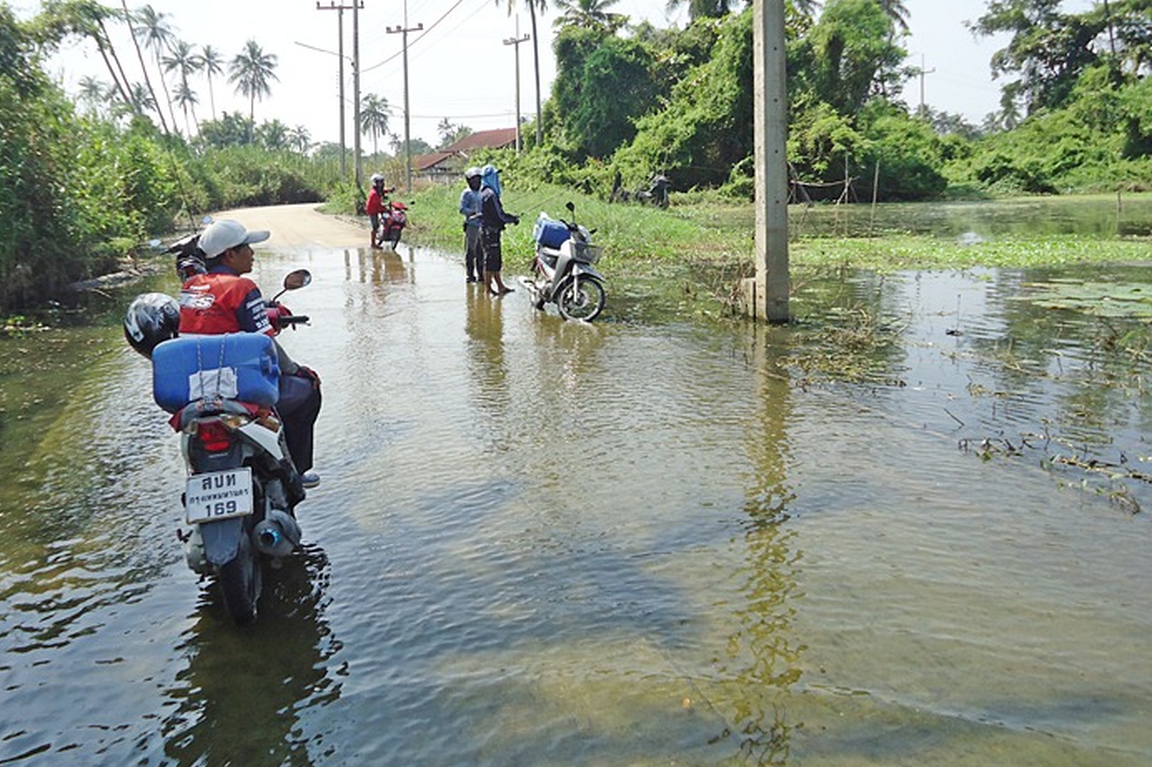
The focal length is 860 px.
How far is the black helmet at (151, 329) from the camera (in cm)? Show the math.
Edge pixels: (150, 292), (150, 358)
Real span ≈ 33.0 cm
Apparent span = 358 - 292 = 66 px
Distance from the camera = focal length × real span / apparent span = 860 × 33.0 / 66 = 430.0 cm
